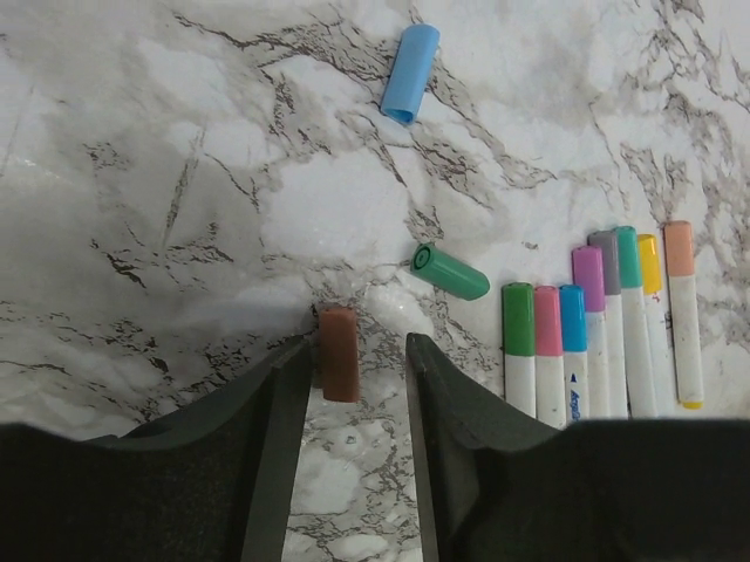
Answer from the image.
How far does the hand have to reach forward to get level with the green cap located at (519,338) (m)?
Only counting the approach direction, the green cap located at (519,338) is forward of the fingertip plane by 0.026 m.
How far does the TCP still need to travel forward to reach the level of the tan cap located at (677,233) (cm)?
Moving straight along its axis, the tool tip reaches the level of the tan cap located at (677,233) after 10.1 cm.
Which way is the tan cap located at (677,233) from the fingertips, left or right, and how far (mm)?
The sideways correction needed to align the end effector with the tan cap located at (677,233) is 173 mm right.
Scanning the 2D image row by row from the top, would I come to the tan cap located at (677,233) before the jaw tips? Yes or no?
Yes.
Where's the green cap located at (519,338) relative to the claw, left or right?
The lateral correction needed for the green cap located at (519,338) is to the right.
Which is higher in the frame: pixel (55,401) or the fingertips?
The fingertips are higher in the frame.
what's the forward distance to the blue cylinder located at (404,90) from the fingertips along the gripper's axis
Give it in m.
The forward distance from the fingertips along the gripper's axis to the blue cylinder located at (404,90) is 0.064 m.
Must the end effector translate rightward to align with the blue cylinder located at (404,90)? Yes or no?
yes
